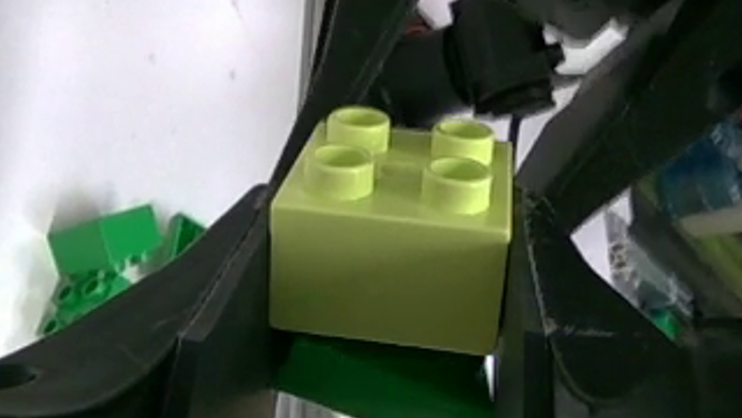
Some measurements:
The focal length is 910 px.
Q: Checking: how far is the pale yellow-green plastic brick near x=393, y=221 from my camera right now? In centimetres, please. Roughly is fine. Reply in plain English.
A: Measured from the camera, the pale yellow-green plastic brick near x=393, y=221 is 12 centimetres away.
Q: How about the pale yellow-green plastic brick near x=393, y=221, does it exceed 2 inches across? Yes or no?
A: No
